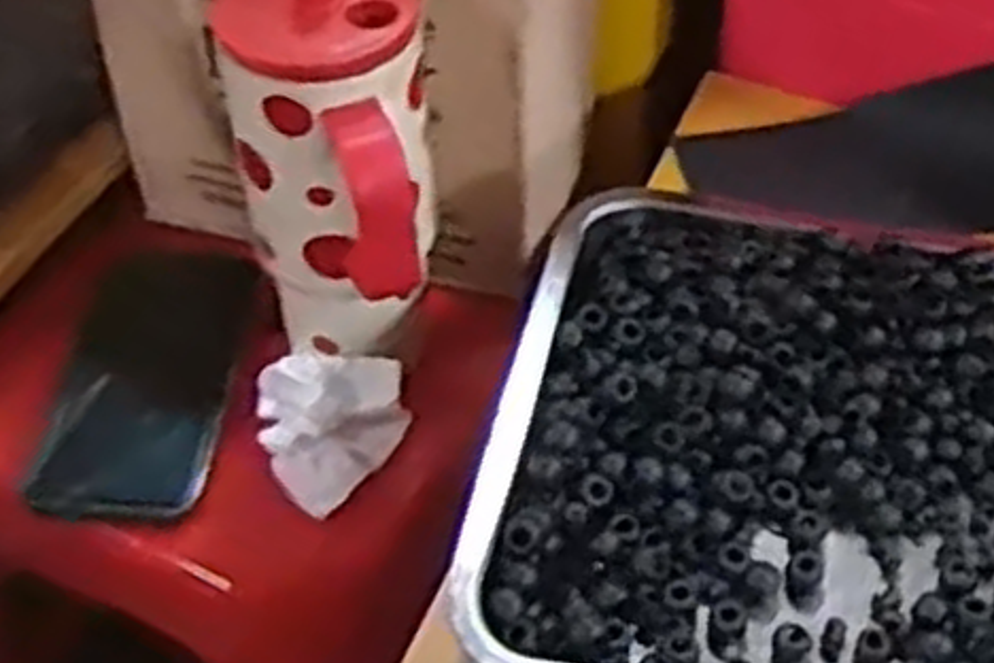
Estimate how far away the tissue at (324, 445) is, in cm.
68.9
